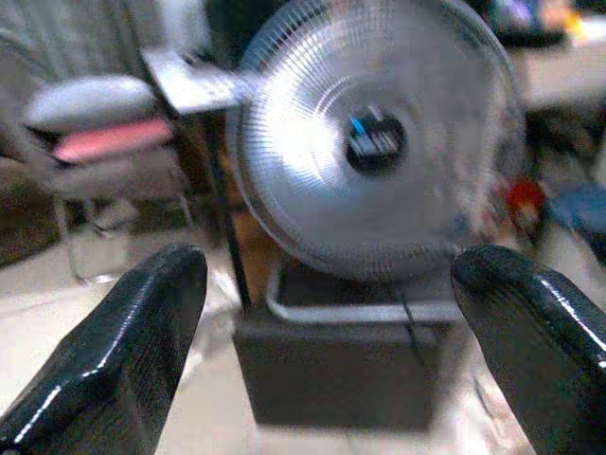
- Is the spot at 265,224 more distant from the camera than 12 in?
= yes
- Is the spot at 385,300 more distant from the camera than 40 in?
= no
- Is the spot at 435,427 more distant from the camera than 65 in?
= no
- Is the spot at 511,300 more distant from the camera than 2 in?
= yes
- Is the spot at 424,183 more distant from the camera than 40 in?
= no
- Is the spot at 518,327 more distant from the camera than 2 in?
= yes
